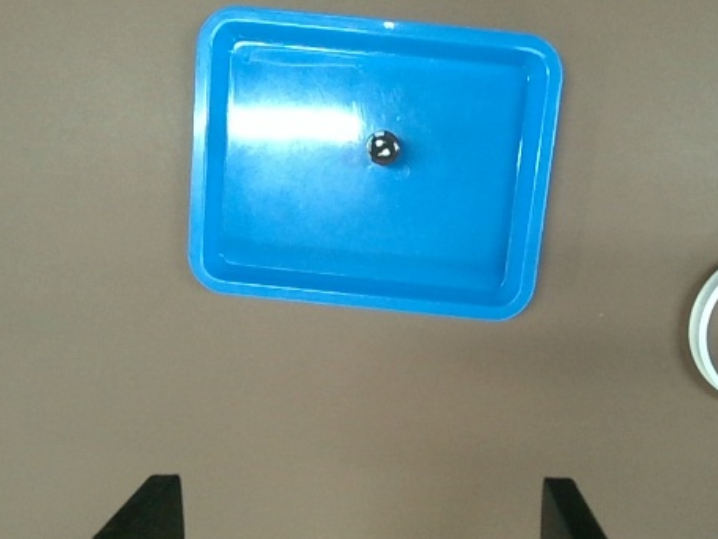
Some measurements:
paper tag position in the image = No paper tag visible.
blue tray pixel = (x=221, y=251)
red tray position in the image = Red tray not found.
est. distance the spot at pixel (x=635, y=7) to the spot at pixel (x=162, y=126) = 18.2 inches.
